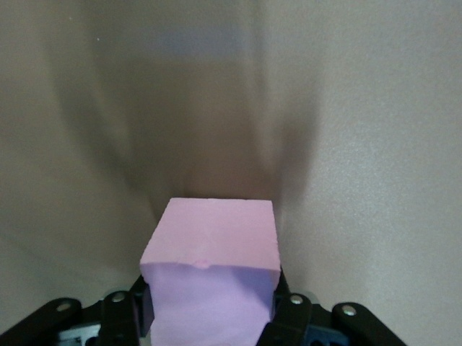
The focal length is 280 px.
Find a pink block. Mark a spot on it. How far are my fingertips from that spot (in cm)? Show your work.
Where the fingertips would meet: pixel (215, 281), depth ≈ 16.4 cm
Pink block: pixel (211, 263), depth ≈ 12.2 cm
Ahead = object depth - fingertip depth = 12.2 - 16.4 = -4.2 cm
Right of the fingertips ≈ 0.1 cm
Down from the fingertips ≈ -2.4 cm
Total distance = sqrt(ahead^2 + right^2 + down^2) = sqrt((-4.2)^2 + 0.1^2 + (-2.4)^2) = 4.8 cm
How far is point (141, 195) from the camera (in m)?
0.180
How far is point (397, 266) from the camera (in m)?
0.169
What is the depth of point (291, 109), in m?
0.143
